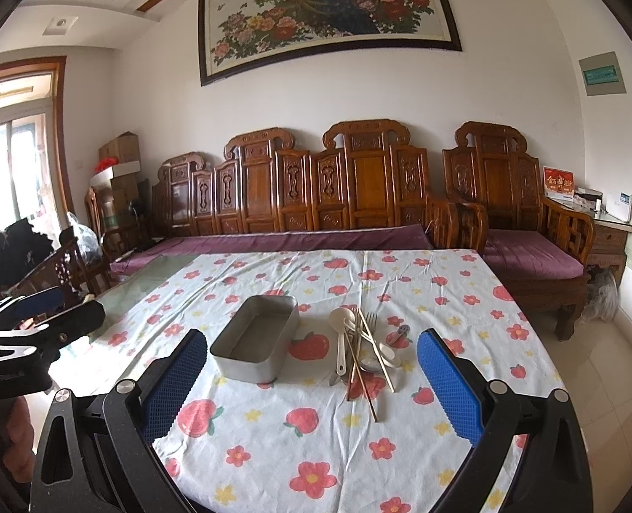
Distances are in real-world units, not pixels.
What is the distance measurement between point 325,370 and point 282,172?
1377 mm

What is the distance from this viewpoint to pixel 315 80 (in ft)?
4.47

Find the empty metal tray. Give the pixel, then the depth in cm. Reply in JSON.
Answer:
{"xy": [255, 338], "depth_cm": 51.7}

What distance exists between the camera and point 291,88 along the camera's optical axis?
1.41 m

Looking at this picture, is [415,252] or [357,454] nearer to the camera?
[357,454]

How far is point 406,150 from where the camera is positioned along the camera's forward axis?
1.35 metres

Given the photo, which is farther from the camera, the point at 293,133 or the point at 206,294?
the point at 293,133

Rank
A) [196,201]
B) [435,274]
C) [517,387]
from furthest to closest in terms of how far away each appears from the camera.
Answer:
[196,201], [435,274], [517,387]

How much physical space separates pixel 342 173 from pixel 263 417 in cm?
137.9

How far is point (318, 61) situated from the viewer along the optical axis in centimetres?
130.5

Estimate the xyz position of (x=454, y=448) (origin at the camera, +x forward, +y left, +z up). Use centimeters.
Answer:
(23.7, -18.7, -25.5)

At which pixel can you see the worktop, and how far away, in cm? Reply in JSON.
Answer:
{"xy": [461, 280], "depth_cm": 63.3}

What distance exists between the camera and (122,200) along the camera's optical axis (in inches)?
65.13

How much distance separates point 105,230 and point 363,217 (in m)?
1.94

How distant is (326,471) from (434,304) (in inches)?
17.26

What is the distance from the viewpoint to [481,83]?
1.10 meters

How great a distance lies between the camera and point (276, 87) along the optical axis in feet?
4.69

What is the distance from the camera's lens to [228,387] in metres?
0.39

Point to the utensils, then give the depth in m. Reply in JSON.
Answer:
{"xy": [370, 364], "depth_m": 0.413}

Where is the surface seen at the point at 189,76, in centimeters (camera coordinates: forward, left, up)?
(149.1, 98.7, 142.3)
